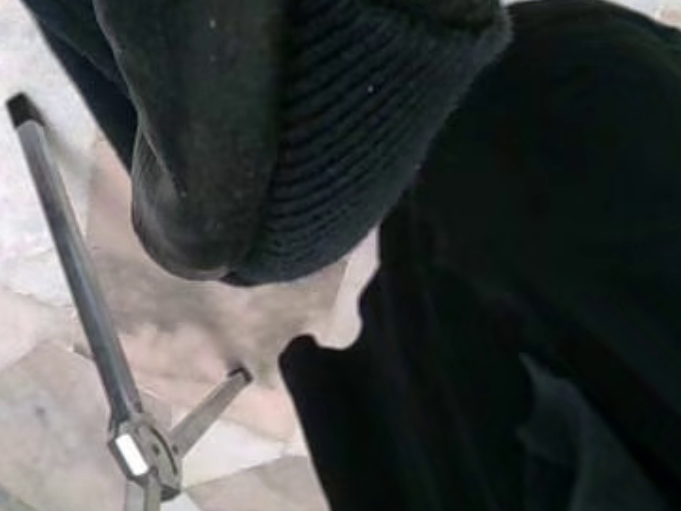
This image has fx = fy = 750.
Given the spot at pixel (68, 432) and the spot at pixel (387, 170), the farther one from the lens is the spot at pixel (68, 432).
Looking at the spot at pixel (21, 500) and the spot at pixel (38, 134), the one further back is the spot at pixel (21, 500).
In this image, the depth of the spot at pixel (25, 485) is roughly 949mm.
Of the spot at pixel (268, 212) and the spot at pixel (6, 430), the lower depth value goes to the spot at pixel (268, 212).
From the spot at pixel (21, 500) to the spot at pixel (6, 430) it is 129mm.
